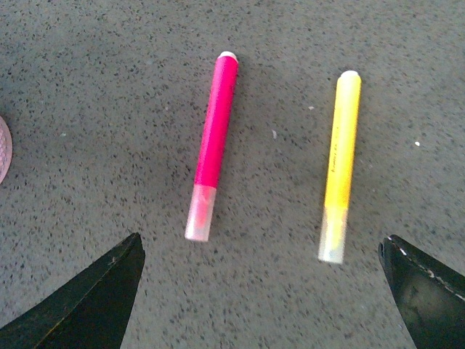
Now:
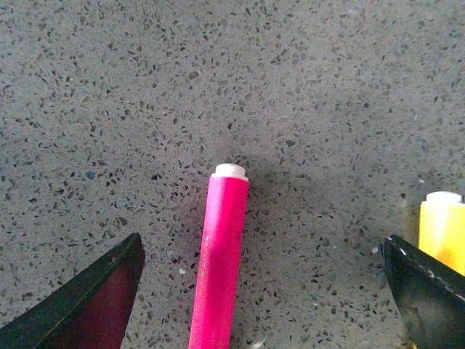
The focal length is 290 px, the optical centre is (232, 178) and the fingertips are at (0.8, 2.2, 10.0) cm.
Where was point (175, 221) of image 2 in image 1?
[196, 87]
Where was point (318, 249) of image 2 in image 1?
[277, 105]
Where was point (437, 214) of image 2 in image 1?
[344, 84]
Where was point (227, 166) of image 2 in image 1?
[228, 52]
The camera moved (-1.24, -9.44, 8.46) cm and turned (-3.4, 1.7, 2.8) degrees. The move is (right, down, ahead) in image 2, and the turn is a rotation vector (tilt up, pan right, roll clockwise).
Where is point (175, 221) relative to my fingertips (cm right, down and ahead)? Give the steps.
Match in image 1: (196, 87)
Lens distortion: small
With the camera's turn undone = (196, 87) rotated by (3.4, -1.7, -2.8) degrees = (181, 69)
Parallax in y = 69 - 221 = -152 px
Pixels from centre = 69 - 178 = -109 px
Depth = (focal length · move down - pixels from centre · move ahead) / parallax = (290 · (-9.44) - (-109) · 8.46) / (-152) = (-2737.6 - (-922.14)) / (-152) = -1815.46 / (-152) = 11.9 cm
Right of the camera = (x - centre x) · depth / focal length = (175 - 232) · 11.9 / 290 = -2.3 cm
Down from the camera = (y - centre y) · depth / focal length = (221 - 178) · 11.9 / 290 = 1.8 cm
From the fingertips = (right, down, depth) - fingertips = (-2.3, 1.8, 11.9) - (0.8, 2.2, 10.0) = (-3.1, -0.4, 1.9) cm
Would the fingertips close on that exact spot? no
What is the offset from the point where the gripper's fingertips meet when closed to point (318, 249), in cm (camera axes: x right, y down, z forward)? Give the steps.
Match in image 1: (277, 105)
Lens distortion: small
With the camera's turn undone = (277, 105) rotated by (3.4, -1.7, -2.8) degrees = (265, 85)
Parallax in y = 85 - 249 = -164 px
Pixels from centre = 85 - 178 = -93 px
Depth = (focal length · move down - pixels from centre · move ahead) / parallax = (290 · (-9.44) - (-93) · 8.46) / (-164) = (-2737.6 - (-786.78)) / (-164) = -1950.82 / (-164) = 11.9 cm
Right of the camera = (x - centre x) · depth / focal length = (318 - 232) · 11.9 / 290 = 3.5 cm
Down from the camera = (y - centre y) · depth / focal length = (249 - 178) · 11.9 / 290 = 2.9 cm
From the fingertips = (right, down, depth) - fingertips = (3.5, 2.9, 11.9) - (0.8, 2.2, 10.0) = (2.7, 0.7, 1.9) cm
Would the fingertips close on that exact spot? maybe
